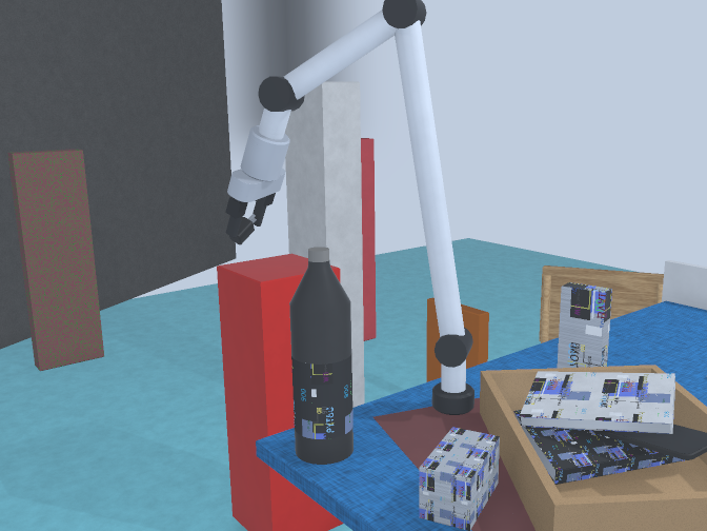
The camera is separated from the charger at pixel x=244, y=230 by 124.3 centimetres.
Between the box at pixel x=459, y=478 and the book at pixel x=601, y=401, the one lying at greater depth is the book.
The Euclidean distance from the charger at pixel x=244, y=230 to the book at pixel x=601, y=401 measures 65.2 centimetres.
